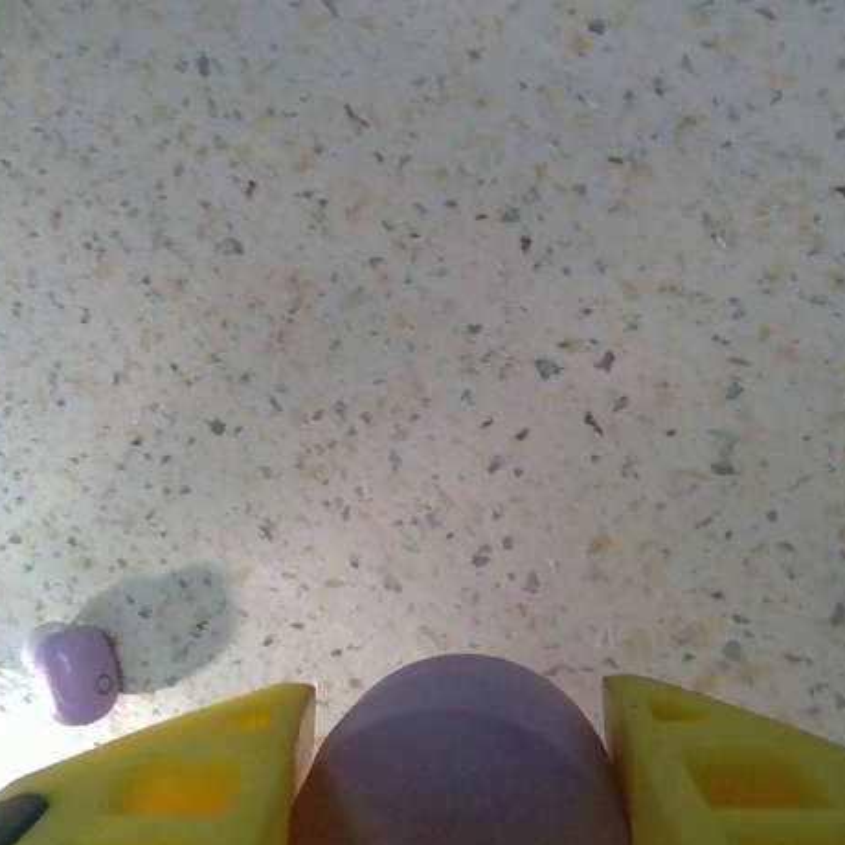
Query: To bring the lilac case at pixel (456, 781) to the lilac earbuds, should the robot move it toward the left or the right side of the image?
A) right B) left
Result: B
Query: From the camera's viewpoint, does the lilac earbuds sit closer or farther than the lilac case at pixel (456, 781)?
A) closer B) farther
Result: B
